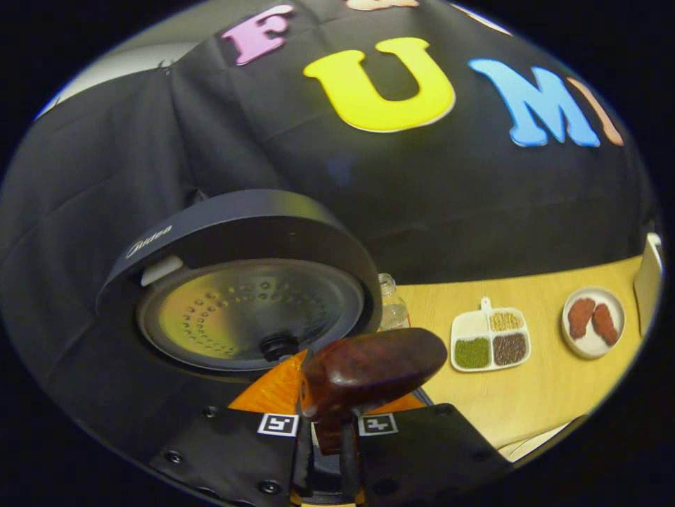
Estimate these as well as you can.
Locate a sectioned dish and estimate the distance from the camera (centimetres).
(491, 343), 31.8 centimeters

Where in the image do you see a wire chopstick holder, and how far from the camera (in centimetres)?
Not in frame.

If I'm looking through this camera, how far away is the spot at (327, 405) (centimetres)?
Around 6.1 centimeters.

